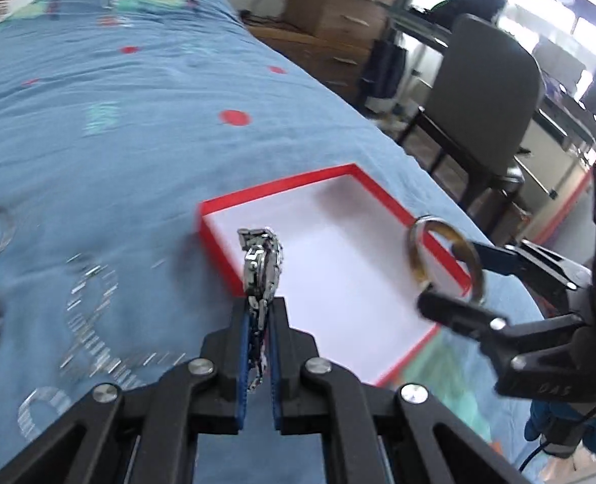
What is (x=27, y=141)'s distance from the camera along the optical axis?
0.271m

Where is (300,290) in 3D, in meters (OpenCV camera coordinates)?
(0.003, 0.044, 0.279)

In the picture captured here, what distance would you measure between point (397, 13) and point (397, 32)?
33.0 cm

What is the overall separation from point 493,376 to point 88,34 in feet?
3.590

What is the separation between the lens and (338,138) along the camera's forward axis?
1.555ft

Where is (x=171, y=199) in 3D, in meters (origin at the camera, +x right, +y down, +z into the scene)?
(-0.126, -0.043, 0.293)

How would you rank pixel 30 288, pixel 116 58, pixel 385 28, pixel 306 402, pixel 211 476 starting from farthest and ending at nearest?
1. pixel 385 28
2. pixel 116 58
3. pixel 30 288
4. pixel 211 476
5. pixel 306 402

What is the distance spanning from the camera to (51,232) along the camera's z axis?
8.62 inches

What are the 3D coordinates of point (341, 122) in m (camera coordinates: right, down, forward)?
(0.082, -0.215, 0.533)

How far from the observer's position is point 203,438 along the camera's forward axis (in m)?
0.172

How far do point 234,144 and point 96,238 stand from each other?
8.67 inches

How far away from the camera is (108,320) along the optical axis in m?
0.196

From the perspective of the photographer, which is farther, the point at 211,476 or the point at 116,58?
the point at 116,58

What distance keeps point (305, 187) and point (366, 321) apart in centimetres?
15.9

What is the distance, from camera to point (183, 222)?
27.9 centimetres

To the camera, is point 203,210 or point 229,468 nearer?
point 229,468

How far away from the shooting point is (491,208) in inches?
50.13

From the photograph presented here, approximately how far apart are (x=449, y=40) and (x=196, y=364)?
1.173 metres

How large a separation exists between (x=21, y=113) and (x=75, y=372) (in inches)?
16.13

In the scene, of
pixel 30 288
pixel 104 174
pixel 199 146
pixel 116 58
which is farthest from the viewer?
pixel 116 58

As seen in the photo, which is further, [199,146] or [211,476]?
[199,146]

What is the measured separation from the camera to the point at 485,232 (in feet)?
4.221

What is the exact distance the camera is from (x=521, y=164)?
1119 mm
